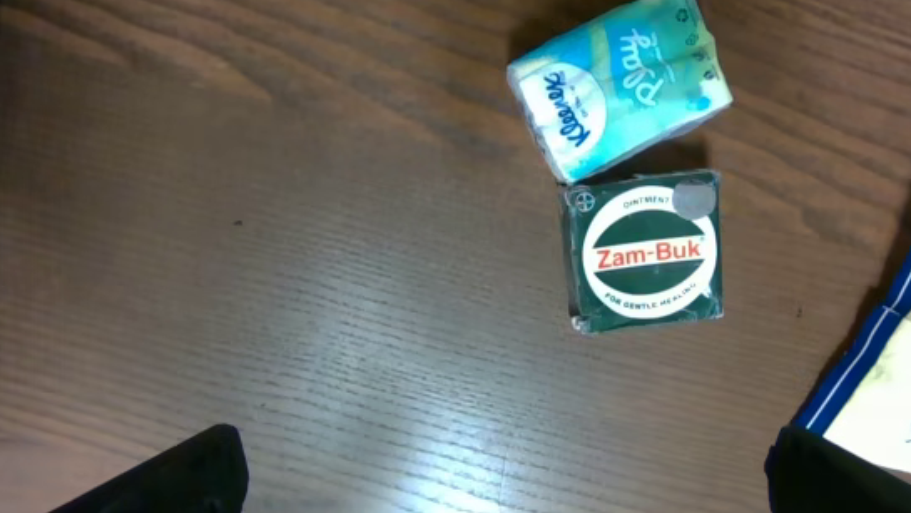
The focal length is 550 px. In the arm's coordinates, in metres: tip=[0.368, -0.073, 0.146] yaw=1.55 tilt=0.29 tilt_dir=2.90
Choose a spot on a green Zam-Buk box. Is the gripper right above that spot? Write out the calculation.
Green Zam-Buk box: pixel (641, 223)
Spot straight below the gripper: (478, 282)
Error right in the picture ≈ 0.065 m
Error up in the picture ≈ 0.030 m
Picture right, in the arm's axes = (cos(yaw), sin(yaw)) = (cos(1.55), sin(1.55)) = (0.021, 1.000)
Picture up, in the arm's axes = (-sin(yaw), cos(yaw)) = (-1.000, 0.021)
Move = error right * picture right + error up * picture up = 0.065 * (0.021, 1.000) + 0.030 * (-1.000, 0.021) = (-0.029, 0.066) m
Goal = tip + move = (0.368, -0.073) + (-0.029, 0.066) = (0.339, -0.007) m
Distance to move = sqrt((-0.029)^2 + 0.066^2) = 0.072 m
Lined up (within 0.02 m)? 0.072 >= 0.02, so no
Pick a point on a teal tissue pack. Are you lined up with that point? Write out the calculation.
Teal tissue pack: pixel (619, 84)
Spot straight below the gripper: (478, 282)
Error right in the picture ≈ 0.050 m
Error up in the picture ≈ 0.083 m
Picture right, in the arm's axes = (cos(yaw), sin(yaw)) = (cos(1.55), sin(1.55)) = (0.021, 1.000)
Picture up, in the arm's axes = (-sin(yaw), cos(yaw)) = (-1.000, 0.021)
Move = error right * picture right + error up * picture up = 0.050 * (0.021, 1.000) + 0.083 * (-1.000, 0.021) = (-0.082, 0.052) m
Goal = tip + move = (0.368, -0.073) + (-0.082, 0.052) = (0.286, -0.021) m
Distance to move = sqrt((-0.082)^2 + 0.052^2) = 0.097 m
Lined up (within 0.02 m)? 0.097 >= 0.02, so no
